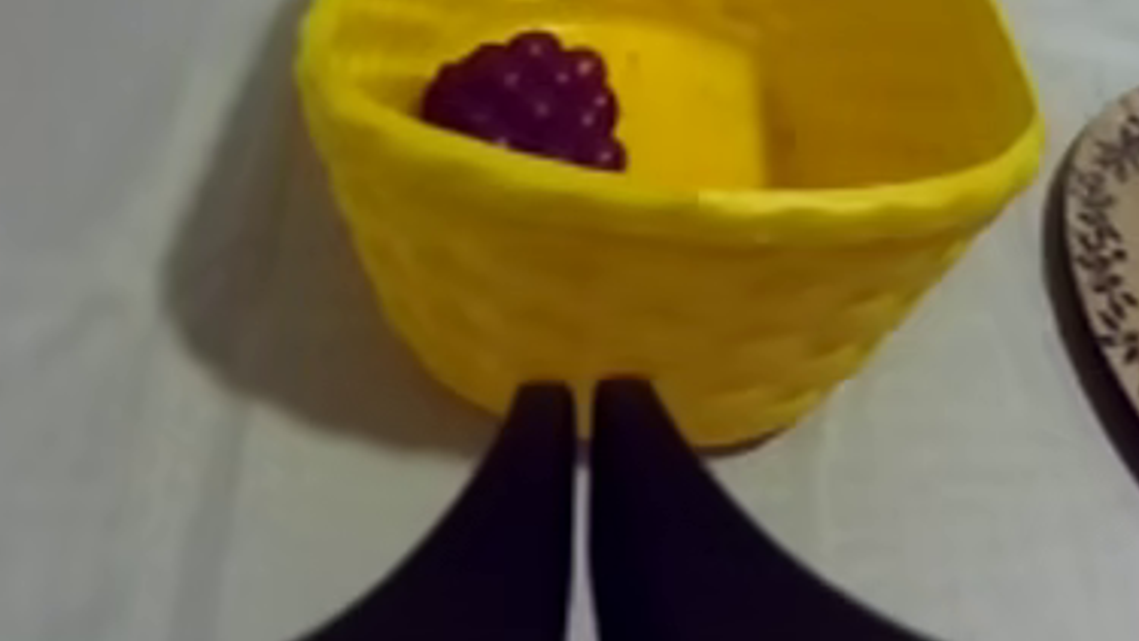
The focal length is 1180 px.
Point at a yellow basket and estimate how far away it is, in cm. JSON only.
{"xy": [444, 223], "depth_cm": 27.0}
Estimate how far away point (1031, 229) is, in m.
0.428
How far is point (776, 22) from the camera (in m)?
0.465
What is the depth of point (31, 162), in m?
0.392
